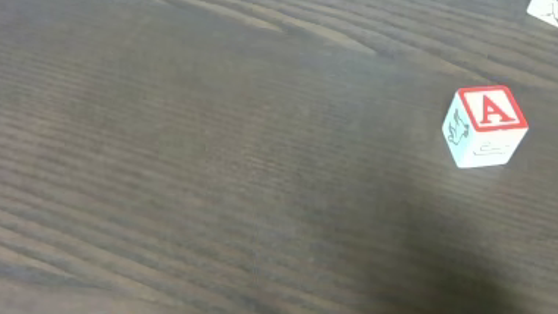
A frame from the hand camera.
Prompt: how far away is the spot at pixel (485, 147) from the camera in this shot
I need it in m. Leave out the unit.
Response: 0.228

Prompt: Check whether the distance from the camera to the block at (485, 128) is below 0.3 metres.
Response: yes

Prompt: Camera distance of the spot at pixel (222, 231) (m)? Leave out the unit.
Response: 0.222

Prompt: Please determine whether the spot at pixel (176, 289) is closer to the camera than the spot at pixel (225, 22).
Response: yes

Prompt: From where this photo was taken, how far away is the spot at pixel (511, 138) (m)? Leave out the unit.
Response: 0.224

